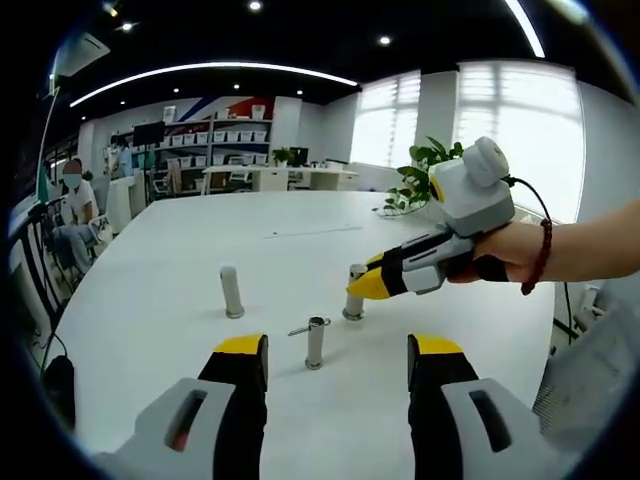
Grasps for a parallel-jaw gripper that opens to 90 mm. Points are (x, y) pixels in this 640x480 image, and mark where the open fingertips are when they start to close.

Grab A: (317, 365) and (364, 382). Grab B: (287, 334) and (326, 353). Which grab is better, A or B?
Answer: B

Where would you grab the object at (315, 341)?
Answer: [[277, 347], [335, 341]]

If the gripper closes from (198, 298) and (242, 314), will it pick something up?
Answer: No

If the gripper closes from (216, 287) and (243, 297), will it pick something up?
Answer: Yes

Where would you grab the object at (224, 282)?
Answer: [[214, 294], [247, 289]]

